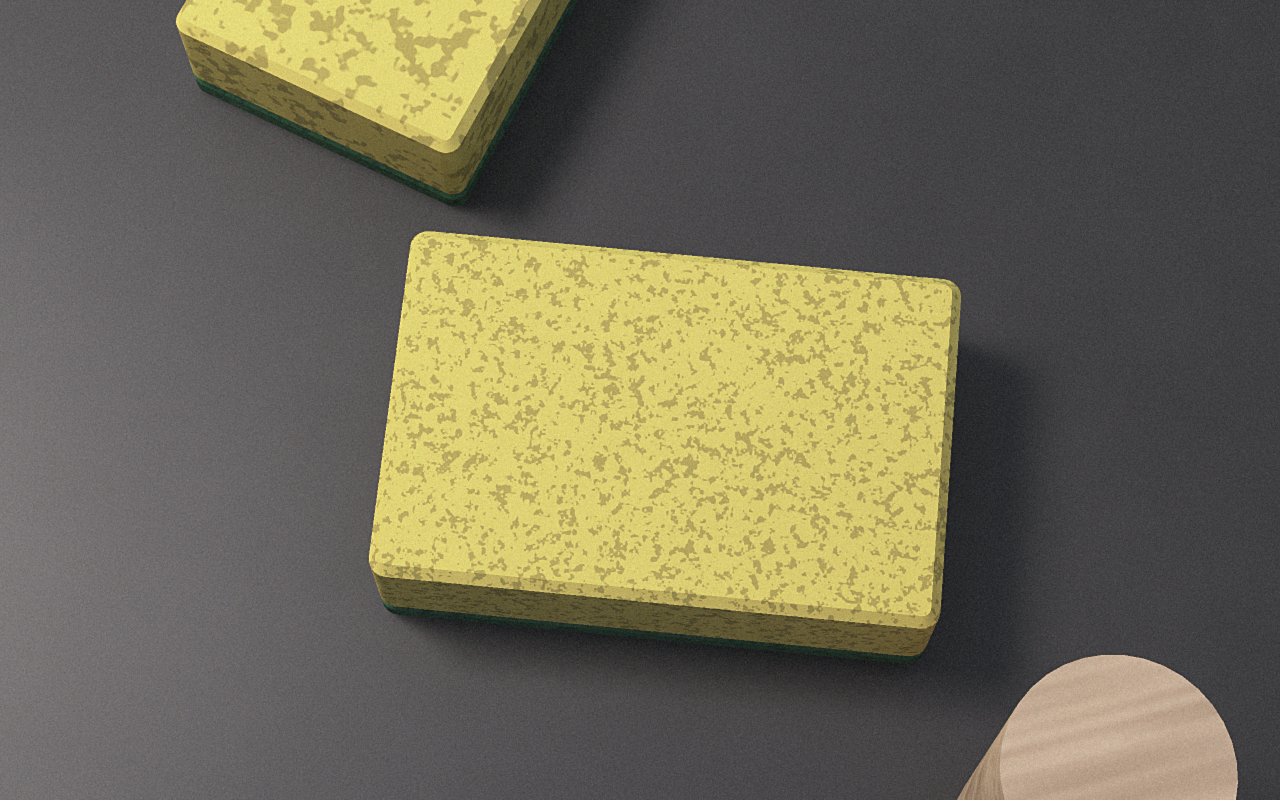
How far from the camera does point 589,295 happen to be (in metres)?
0.551

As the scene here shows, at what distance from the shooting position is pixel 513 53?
0.573 meters

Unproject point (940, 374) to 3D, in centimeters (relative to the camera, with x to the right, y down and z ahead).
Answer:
(6.0, -0.5, 54.6)

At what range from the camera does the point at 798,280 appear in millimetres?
552

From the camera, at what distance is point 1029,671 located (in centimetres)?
56.2

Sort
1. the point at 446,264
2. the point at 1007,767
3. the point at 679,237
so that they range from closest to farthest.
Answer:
1. the point at 1007,767
2. the point at 446,264
3. the point at 679,237

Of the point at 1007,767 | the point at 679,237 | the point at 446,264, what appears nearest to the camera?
the point at 1007,767

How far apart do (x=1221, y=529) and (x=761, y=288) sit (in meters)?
0.110

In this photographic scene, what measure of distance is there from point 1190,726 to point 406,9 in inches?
8.69

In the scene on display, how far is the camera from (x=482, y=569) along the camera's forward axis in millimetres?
533

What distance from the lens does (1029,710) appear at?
477mm

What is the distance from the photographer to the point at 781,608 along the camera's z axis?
0.532 m

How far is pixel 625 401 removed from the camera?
1.784 feet

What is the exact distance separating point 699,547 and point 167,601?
0.372 feet

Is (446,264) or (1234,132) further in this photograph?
(1234,132)

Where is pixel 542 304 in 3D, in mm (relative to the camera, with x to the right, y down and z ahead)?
(-19, -19, 550)

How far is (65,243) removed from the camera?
0.590 metres

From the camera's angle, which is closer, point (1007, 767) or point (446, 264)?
point (1007, 767)

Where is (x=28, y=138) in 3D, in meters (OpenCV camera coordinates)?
(-0.133, -0.057, 0.597)

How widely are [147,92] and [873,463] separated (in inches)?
7.20

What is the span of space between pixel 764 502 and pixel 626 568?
0.030m

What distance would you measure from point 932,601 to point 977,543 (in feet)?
0.137
